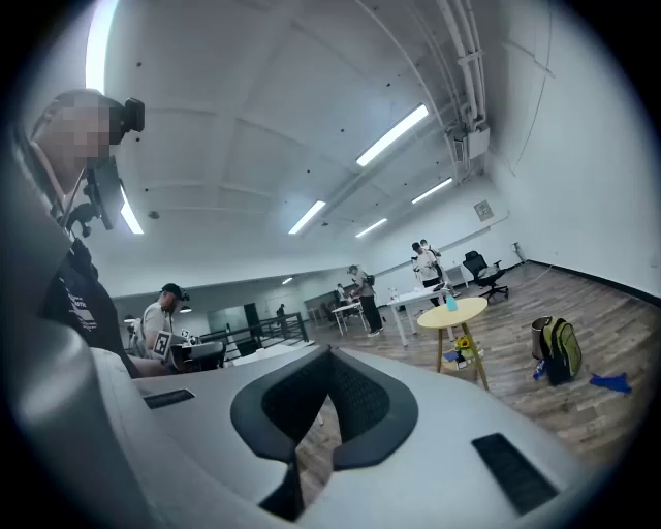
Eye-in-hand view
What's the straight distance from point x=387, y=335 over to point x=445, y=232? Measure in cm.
428.0
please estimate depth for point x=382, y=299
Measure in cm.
692.0
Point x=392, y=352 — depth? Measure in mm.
2347
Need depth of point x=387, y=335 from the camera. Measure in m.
3.296
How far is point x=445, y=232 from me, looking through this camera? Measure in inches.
190.3
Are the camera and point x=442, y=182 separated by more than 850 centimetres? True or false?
false
